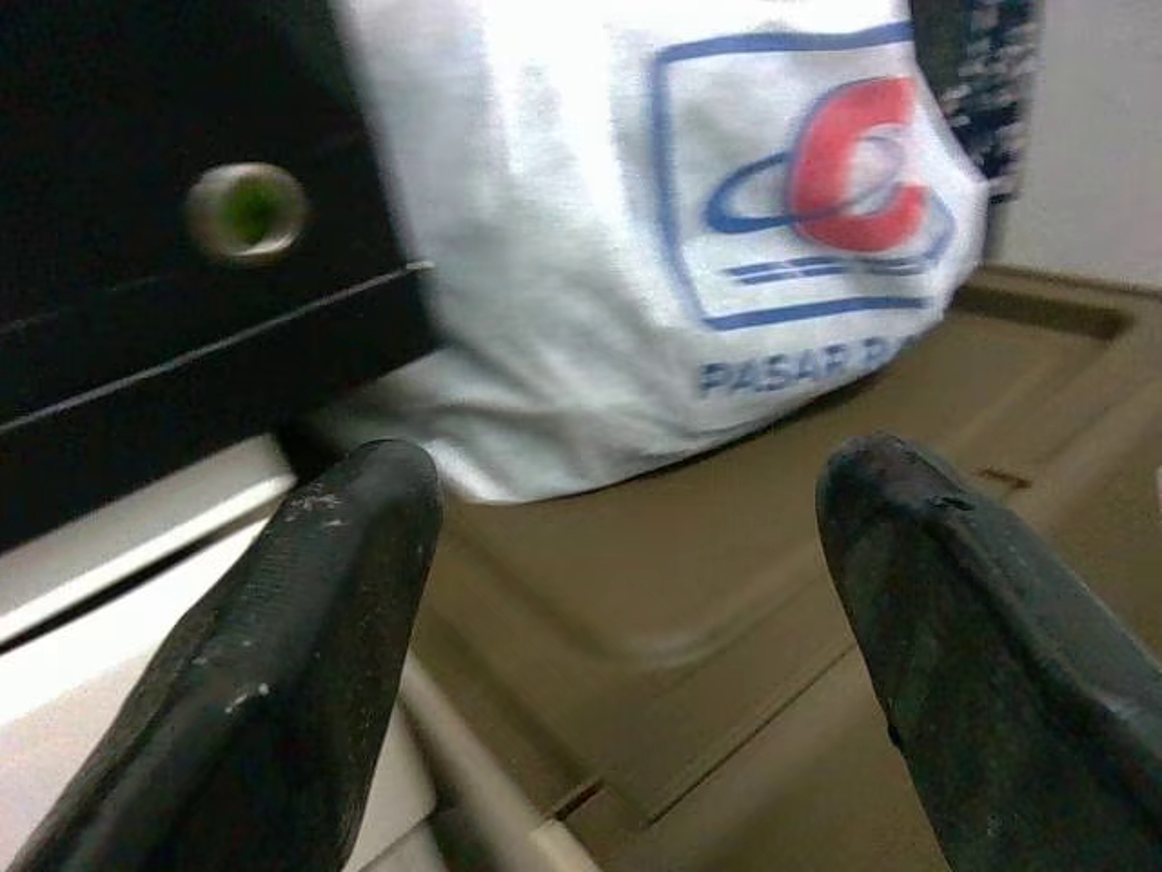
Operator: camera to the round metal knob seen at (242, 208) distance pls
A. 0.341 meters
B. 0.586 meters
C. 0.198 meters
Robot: C.
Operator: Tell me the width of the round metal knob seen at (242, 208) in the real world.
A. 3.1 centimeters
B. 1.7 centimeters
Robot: A.
